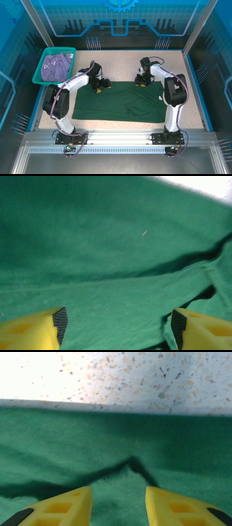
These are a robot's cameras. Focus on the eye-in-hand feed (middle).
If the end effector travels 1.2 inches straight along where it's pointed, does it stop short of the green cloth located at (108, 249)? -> Yep
